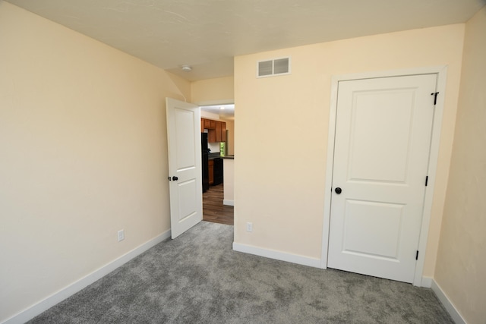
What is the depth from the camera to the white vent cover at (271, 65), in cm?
216.8
